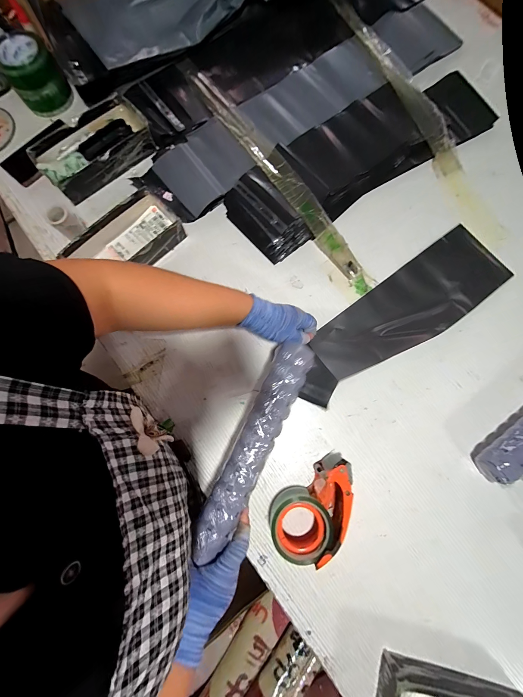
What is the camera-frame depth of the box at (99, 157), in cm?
56.0
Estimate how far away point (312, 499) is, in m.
0.40
